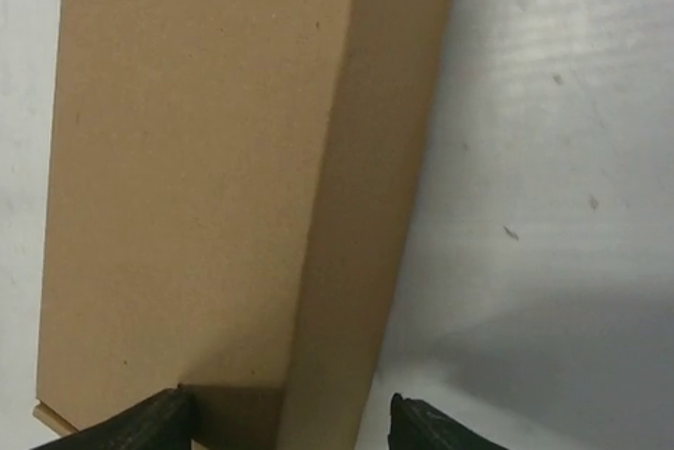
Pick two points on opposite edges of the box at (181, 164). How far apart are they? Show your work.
Physical size ~ 10.0 cm
Edge pixels: (52, 155), (416, 181)
Size in pixels = sqrt((416 - 52)**2 + (181 - 155)**2) = 365 px
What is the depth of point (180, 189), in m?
0.132
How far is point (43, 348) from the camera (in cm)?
17.3
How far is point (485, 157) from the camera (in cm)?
14.4
